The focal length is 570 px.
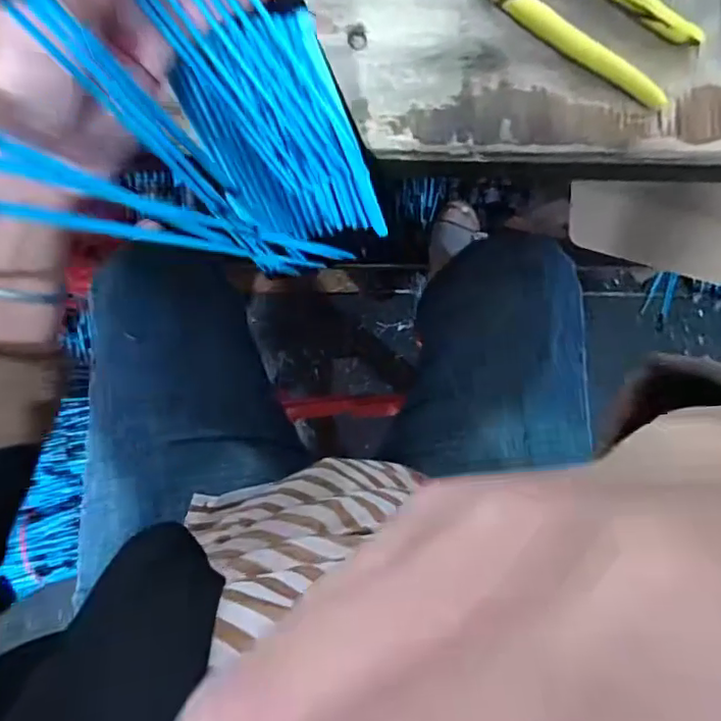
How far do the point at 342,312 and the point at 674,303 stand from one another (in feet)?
2.105

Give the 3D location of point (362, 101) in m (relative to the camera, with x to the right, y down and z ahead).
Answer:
(0.001, -0.133, 0.282)

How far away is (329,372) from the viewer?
107.5cm

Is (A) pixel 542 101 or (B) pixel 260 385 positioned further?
(B) pixel 260 385

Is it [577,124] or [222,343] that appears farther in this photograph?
[222,343]

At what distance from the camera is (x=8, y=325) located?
0.654 ft

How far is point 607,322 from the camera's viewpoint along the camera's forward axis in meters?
1.105

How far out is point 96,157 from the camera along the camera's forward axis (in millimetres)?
184

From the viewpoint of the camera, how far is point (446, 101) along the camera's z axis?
28.4cm

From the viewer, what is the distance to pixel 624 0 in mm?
279

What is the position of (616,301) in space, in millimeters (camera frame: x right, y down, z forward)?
(498, -118, 1095)

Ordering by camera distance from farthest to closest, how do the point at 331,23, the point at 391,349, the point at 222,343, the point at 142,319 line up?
the point at 391,349 → the point at 222,343 → the point at 142,319 → the point at 331,23

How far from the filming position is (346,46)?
281 millimetres

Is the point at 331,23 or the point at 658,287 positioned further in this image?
the point at 658,287

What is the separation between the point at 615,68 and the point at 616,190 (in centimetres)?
47.5

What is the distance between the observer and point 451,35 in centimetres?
28.2

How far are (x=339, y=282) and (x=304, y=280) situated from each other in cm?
6.4

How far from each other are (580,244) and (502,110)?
50.4 cm

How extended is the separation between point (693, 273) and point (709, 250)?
0.115 ft

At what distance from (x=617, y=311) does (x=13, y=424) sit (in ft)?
3.587

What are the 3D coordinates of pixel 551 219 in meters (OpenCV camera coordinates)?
(0.315, -0.234, 0.920)

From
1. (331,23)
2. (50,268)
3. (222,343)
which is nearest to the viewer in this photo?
(50,268)

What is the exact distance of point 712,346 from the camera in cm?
105.7
